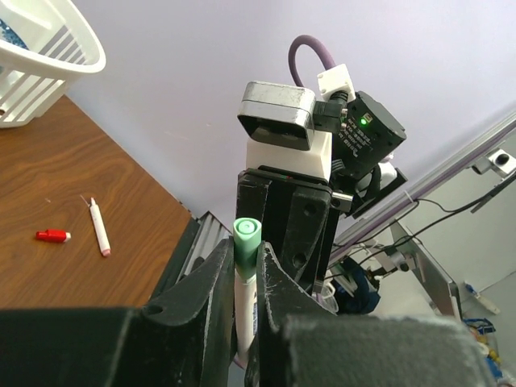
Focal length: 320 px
Side offset from my fingertips to the white pen located at 93,209?
(A) right: 266 millimetres
(B) left: 266 millimetres

B

Please tell me the depth of the green cap located at 246,229 as seen from the camera.
(A) 132 millimetres
(B) 78 millimetres

A

What distance separates the white pen located at 93,209 from the camera?
(A) 939 millimetres
(B) 275 millimetres
(C) 149 millimetres
(D) 508 millimetres

D

What distance along the pointing axis separates the jaws from the red cap located at 51,235?
(A) 88 millimetres
(B) 468 millimetres
(C) 268 millimetres
(D) 154 millimetres

D

Which way must you shift to be aligned with the red cap located at 51,235: left or right?
(A) left
(B) right

A

How far should you strafe to line up with the green cap located at 246,229?

Right: 1 millimetre.

